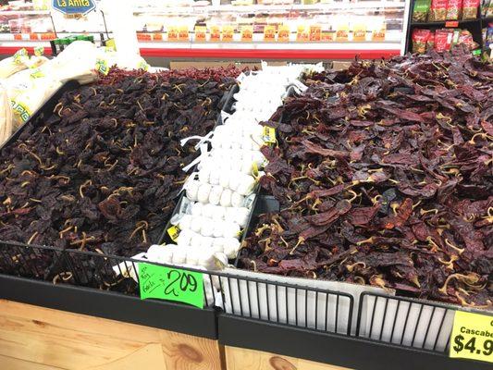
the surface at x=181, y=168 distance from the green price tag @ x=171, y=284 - 44 cm
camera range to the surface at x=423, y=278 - 139 cm
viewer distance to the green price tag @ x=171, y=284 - 144 cm
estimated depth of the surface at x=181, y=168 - 180 cm
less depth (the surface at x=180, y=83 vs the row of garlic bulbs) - the row of garlic bulbs
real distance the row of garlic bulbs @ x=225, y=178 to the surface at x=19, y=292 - 57 cm
